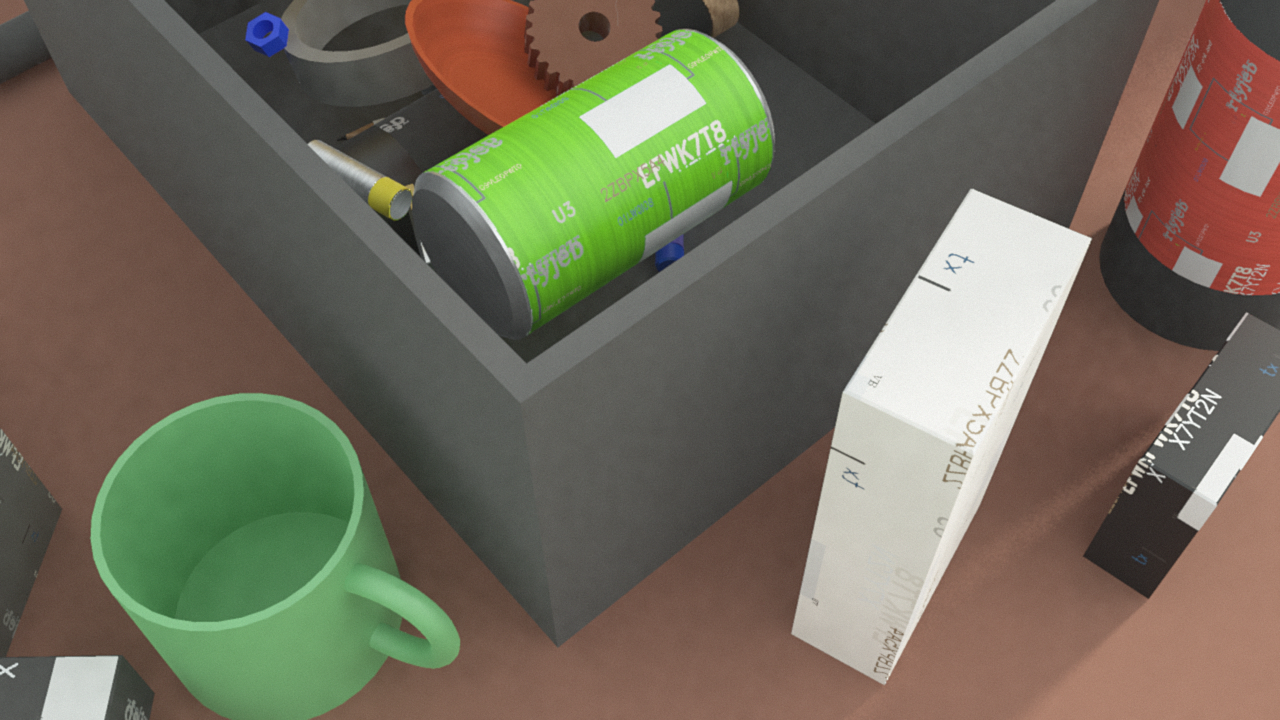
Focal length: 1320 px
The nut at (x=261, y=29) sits 600 millimeters from the camera.
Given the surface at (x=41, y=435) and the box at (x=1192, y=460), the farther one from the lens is the surface at (x=41, y=435).
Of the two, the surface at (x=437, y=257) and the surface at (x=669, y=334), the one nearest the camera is the surface at (x=669, y=334).
